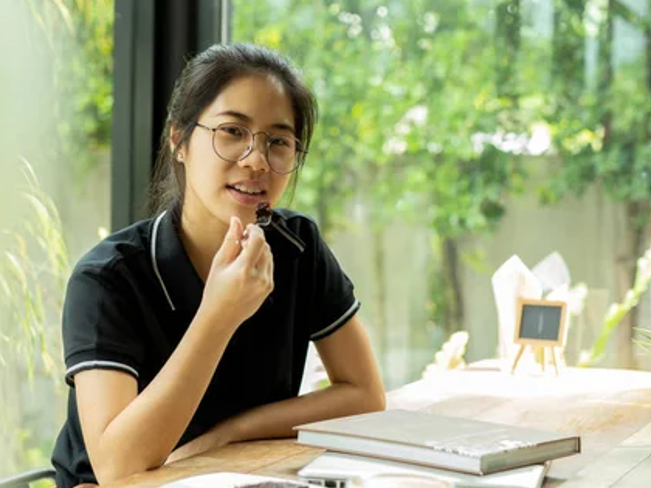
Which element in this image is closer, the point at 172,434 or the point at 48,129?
the point at 172,434

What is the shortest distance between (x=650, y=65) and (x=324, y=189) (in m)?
0.95

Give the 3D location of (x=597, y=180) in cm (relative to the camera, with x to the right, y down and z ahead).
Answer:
(72, -17, 295)

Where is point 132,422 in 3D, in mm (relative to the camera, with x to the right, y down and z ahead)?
(-263, 243, 1508)

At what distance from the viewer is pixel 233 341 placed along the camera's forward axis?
1840 millimetres

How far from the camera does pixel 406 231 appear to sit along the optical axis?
3123 mm

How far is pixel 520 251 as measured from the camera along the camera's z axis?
3030 millimetres

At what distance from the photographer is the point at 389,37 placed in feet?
10.3

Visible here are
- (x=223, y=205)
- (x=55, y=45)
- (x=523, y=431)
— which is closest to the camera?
(x=523, y=431)

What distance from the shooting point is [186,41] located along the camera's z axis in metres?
3.16

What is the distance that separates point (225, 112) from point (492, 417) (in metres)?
0.69

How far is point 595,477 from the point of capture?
1.37 m

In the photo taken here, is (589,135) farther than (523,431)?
Yes

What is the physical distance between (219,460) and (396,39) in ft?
6.10

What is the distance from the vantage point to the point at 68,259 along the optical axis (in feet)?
9.19

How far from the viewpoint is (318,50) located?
320 cm

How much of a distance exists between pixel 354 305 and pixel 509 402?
354 millimetres

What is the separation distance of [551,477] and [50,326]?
1651 millimetres

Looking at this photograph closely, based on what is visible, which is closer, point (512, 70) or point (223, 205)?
point (223, 205)

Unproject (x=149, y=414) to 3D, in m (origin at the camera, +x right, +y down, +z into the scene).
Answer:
(-0.24, 0.23, 1.51)

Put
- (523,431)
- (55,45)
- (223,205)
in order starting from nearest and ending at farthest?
1. (523,431)
2. (223,205)
3. (55,45)

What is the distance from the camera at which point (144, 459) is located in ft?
4.86

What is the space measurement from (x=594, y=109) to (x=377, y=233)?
684mm
